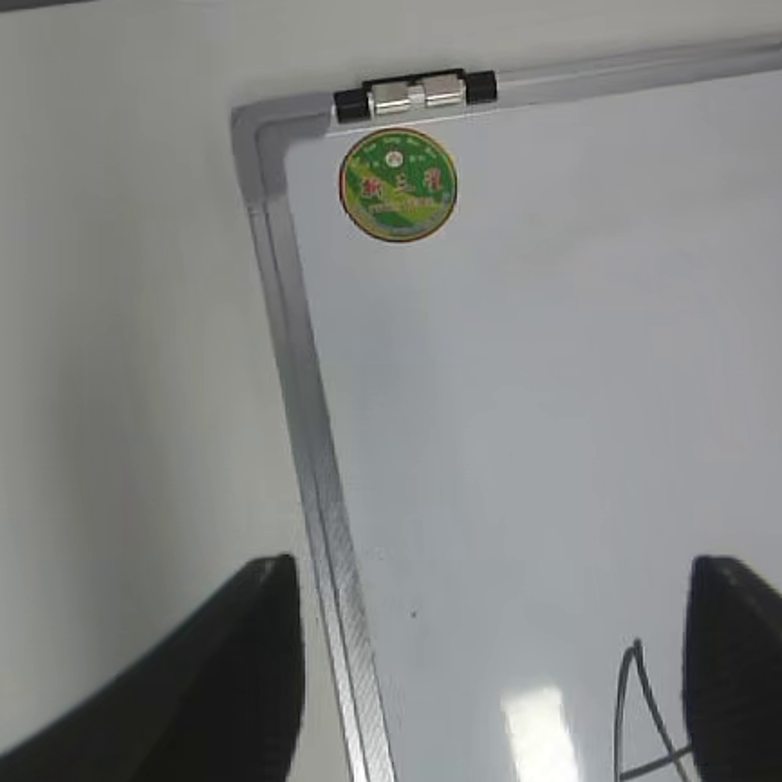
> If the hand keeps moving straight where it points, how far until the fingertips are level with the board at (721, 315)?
306 millimeters
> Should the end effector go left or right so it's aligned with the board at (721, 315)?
right
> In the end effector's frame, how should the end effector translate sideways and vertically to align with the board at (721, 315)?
right 118 millimeters, then down 44 millimeters
